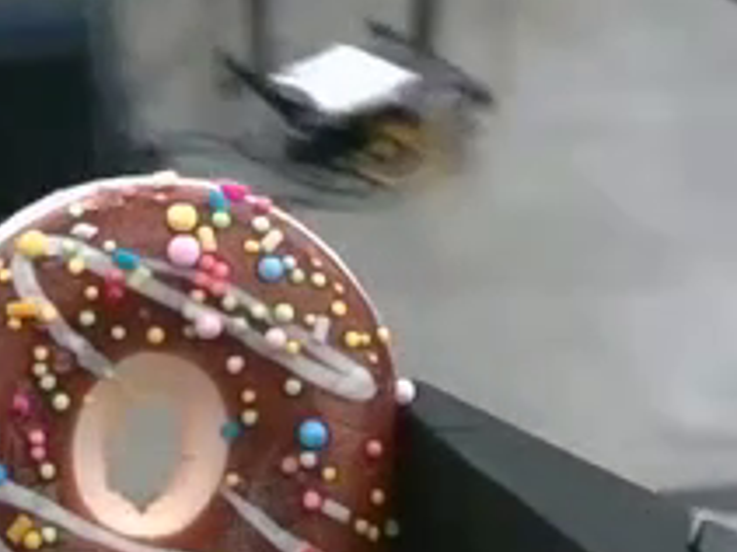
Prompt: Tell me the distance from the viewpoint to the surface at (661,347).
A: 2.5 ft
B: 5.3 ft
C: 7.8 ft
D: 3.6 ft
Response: C

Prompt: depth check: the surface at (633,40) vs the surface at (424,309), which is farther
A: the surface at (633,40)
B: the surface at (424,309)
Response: A

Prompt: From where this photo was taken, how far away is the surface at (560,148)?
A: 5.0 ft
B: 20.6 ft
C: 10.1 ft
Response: C

